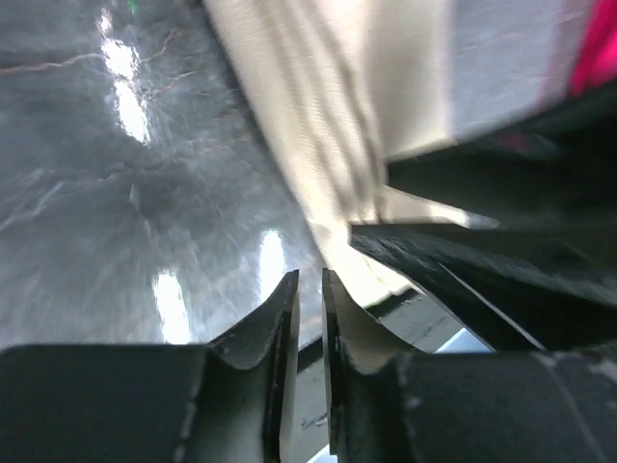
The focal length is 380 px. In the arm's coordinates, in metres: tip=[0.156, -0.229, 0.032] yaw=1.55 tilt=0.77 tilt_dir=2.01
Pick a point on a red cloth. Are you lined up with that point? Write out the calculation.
Red cloth: at (596, 67)
Going straight down, the gripper lands at: (266, 248)
Offset right in the picture ≈ 0.319 m
Offset up in the picture ≈ 0.045 m
Picture right, in the arm's axes = (cos(yaw), sin(yaw)) = (cos(1.55), sin(1.55)) = (0.021, 1.000)
Picture up, in the arm's axes = (-sin(yaw), cos(yaw)) = (-1.000, 0.021)
Move = offset right × picture right + offset up × picture up = 0.319 × (0.021, 1.000) + 0.045 × (-1.000, 0.021) = (-0.038, 0.320) m
Target = tip + move = (0.156, -0.229) + (-0.038, 0.320) = (0.118, 0.091) m
Length of the move = √((-0.038)² + 0.320²) = 0.322 m
Lined up (within 0.02 m)? 0.322 ≥ 0.02, so no
